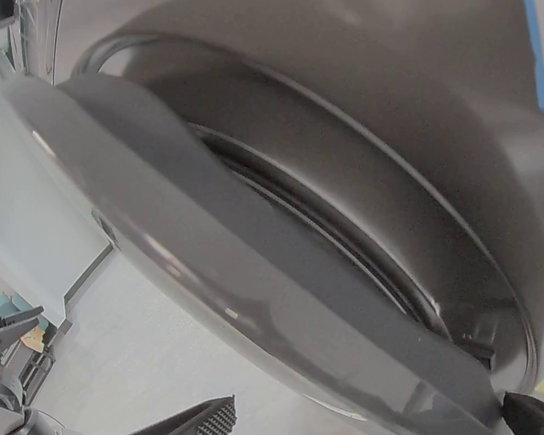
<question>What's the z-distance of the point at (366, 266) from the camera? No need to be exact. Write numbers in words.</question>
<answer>Twelve centimetres</answer>
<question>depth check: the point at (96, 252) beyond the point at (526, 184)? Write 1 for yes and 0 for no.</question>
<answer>1</answer>
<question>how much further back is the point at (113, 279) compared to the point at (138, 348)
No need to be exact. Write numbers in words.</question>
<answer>One hundred twenty-six centimetres</answer>
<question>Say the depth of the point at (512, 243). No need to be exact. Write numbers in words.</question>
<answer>Six centimetres</answer>
